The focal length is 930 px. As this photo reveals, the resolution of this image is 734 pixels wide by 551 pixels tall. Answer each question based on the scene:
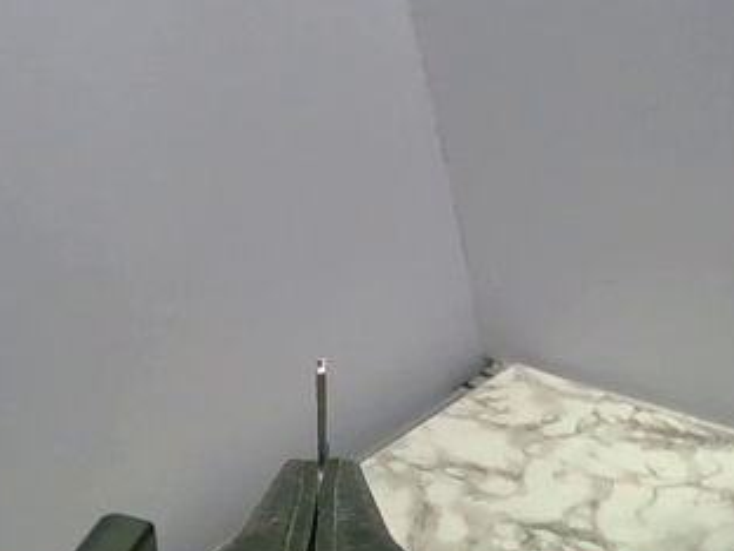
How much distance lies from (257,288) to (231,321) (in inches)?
1.71

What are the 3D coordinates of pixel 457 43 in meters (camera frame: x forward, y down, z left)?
(0.978, -0.237, -0.093)

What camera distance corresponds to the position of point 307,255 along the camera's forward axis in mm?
975

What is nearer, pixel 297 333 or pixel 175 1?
pixel 175 1

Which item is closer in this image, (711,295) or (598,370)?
(711,295)

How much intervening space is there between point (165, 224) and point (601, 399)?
49.8 cm

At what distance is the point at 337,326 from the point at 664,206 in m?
0.364

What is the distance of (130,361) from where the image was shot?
86.5cm

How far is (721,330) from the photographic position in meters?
0.869

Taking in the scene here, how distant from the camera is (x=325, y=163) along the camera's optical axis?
970 mm

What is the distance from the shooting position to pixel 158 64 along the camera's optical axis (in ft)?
2.748

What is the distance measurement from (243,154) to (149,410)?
26.4 cm

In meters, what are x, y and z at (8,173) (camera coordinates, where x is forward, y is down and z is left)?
(0.769, -0.083, 0.296)

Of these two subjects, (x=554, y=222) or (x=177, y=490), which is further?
(x=554, y=222)

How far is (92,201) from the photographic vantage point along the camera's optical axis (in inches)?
32.20

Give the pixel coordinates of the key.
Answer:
(321, 408)

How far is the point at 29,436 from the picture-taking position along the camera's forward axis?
32.04 inches

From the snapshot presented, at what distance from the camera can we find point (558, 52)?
0.880m
